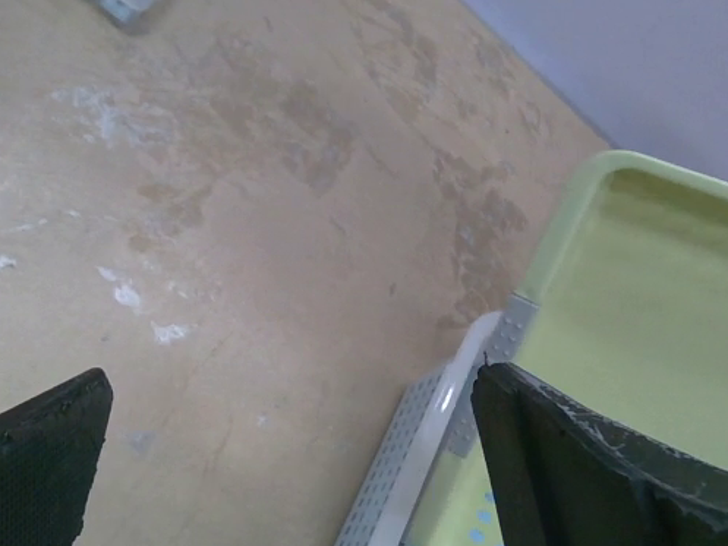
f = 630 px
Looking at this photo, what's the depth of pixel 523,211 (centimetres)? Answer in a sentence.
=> Pixel 523,211 has a depth from the camera of 64.1 centimetres.
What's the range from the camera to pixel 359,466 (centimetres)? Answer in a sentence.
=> From the viewpoint of this photo, pixel 359,466 is 46.7 centimetres away.
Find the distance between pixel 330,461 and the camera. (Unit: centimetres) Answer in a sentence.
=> The distance between the lens and pixel 330,461 is 45.3 centimetres.
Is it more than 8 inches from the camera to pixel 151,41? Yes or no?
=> yes
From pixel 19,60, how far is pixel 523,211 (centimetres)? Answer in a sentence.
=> The actual distance between pixel 19,60 and pixel 523,211 is close to 46.2 centimetres.
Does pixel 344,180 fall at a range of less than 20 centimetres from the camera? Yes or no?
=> no
